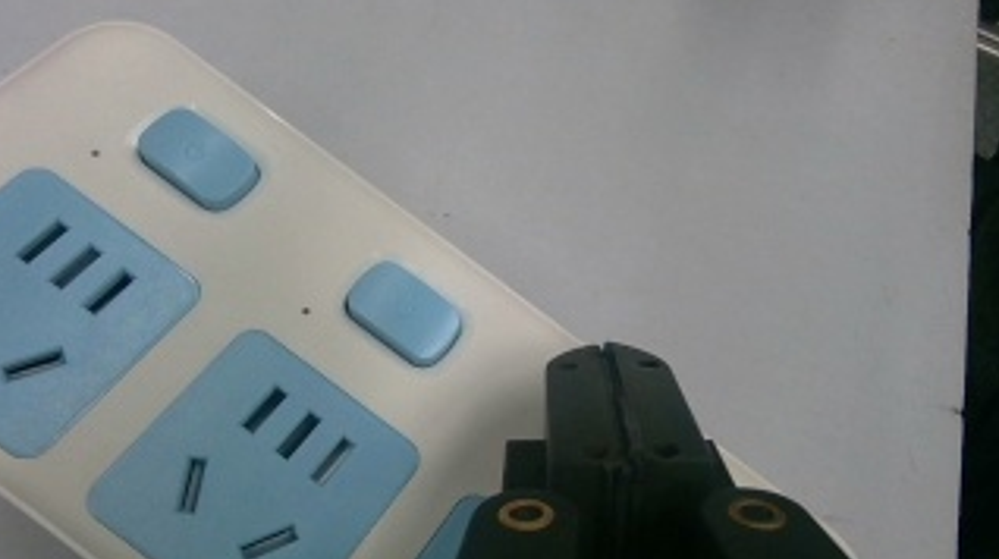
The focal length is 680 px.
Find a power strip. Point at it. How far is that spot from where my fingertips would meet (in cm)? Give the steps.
Where the fingertips would meet: at (598, 406), depth ≈ 11.4 cm
Power strip: at (196, 347), depth ≈ 10.2 cm
Ahead = object depth - fingertip depth = 10.2 - 11.4 = -1.2 cm
Right of the fingertips ≈ -6.1 cm
Down from the fingertips ≈ -1.0 cm
Distance = √(ahead² + right² + down²) = √((-1.2)² + (-6.1)² + (-1.0)²) = 6.3 cm
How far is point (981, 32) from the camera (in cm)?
119.0
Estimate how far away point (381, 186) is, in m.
0.15
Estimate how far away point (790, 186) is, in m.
0.17
